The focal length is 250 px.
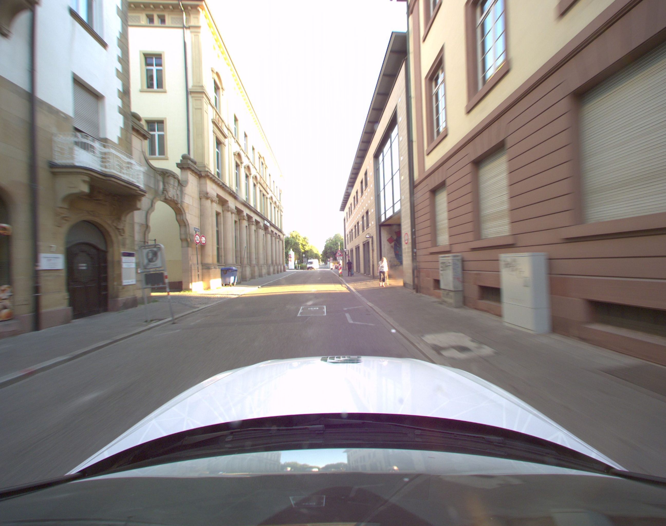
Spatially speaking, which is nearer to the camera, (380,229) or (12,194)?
(12,194)

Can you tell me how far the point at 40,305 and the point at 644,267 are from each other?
11789 millimetres

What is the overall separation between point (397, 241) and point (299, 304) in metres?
12.2

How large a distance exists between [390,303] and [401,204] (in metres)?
6.33

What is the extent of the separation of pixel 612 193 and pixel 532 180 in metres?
1.31

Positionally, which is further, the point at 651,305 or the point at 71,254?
the point at 71,254

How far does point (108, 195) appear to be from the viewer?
27.5ft

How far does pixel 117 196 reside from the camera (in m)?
8.64

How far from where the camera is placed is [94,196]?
7.76 meters

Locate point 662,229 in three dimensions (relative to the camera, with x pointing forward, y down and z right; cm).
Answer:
(306, -39, 400)

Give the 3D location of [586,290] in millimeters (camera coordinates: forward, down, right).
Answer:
(3940, 453, 3938)

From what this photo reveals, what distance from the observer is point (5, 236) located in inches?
231

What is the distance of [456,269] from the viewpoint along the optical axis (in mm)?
7389

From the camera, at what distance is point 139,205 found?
8.88 metres

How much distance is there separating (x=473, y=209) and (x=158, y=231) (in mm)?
16949

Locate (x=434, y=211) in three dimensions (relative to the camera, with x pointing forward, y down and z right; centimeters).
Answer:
(959, -190, 371)

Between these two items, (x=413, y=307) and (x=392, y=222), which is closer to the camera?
(x=413, y=307)

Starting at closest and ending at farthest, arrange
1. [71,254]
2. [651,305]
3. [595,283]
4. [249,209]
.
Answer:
[651,305], [595,283], [71,254], [249,209]

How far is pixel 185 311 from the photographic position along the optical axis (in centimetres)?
894

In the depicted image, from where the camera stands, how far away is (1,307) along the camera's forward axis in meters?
5.67

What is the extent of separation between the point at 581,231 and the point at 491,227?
8.41ft

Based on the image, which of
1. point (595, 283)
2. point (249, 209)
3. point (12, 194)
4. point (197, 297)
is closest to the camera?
point (595, 283)

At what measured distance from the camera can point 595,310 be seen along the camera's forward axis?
399cm
